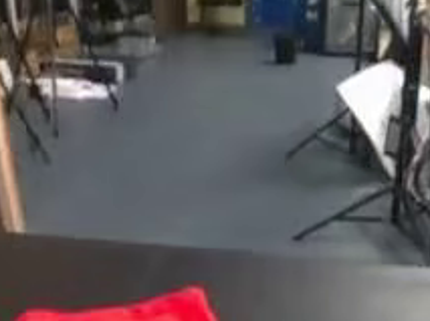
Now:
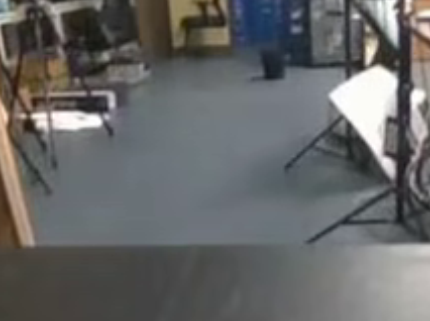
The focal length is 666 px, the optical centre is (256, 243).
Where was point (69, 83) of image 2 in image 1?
[78, 51]
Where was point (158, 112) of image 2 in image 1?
[165, 88]
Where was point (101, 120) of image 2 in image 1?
[107, 91]
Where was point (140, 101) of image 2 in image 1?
[148, 76]
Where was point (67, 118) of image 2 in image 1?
[73, 86]
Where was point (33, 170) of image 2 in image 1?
[32, 137]
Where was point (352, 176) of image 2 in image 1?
[352, 170]
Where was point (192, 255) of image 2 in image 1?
[158, 256]
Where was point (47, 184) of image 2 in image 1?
[46, 153]
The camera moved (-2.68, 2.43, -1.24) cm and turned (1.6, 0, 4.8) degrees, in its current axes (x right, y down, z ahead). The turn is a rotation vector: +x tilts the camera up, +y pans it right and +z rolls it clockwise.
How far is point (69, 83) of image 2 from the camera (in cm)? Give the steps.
In image 1: (78, 51)
Lens distortion: small
With the camera's turn undone = (78, 51) rotated by (-1.6, 0, -4.8) degrees = (65, 86)
Shift in x = 65 - 69 = -4 px, too small to triangulate
Estimated depth: about 553.1 cm
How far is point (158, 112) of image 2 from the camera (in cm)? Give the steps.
In image 1: (165, 88)
Lens distortion: small
With the camera's turn undone = (165, 88) rotated by (-1.6, 0, -4.8) degrees = (154, 116)
Shift in x = 154 - 158 = -4 px, too small to triangulate
Estimated depth: about 492.2 cm
